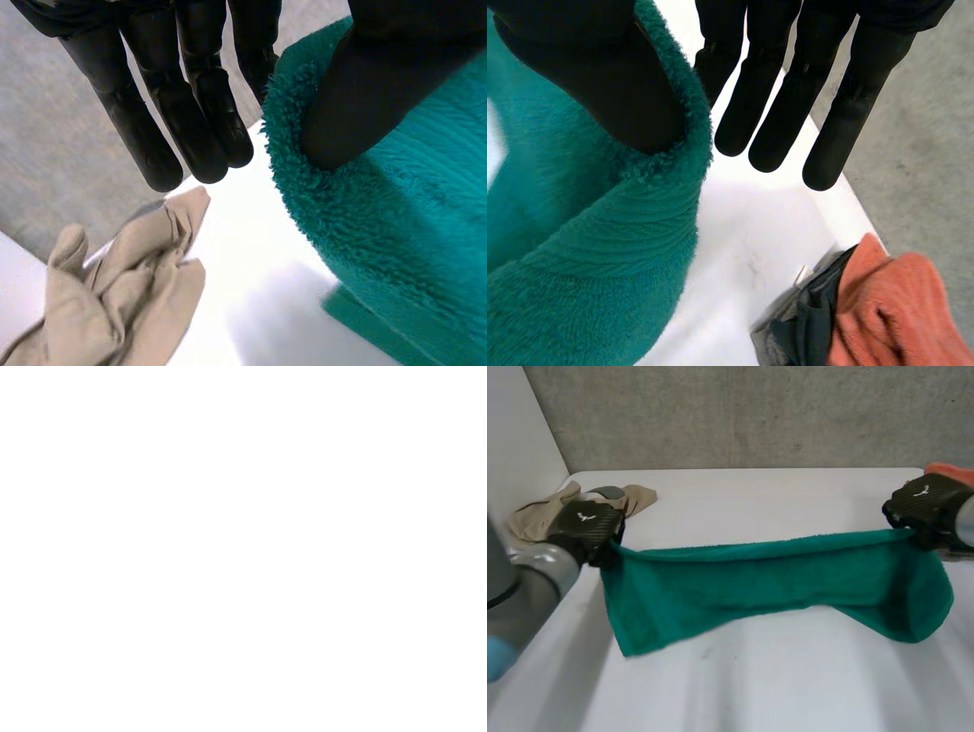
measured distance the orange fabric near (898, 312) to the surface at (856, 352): 5.0 cm.
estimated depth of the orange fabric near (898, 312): 23.1 cm.
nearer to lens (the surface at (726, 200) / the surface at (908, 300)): The surface at (908, 300).
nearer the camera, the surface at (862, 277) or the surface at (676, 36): The surface at (862, 277).
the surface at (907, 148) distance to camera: 56.7 cm.
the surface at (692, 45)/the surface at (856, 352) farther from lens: The surface at (692, 45).
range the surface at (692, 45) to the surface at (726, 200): 26.2 cm.
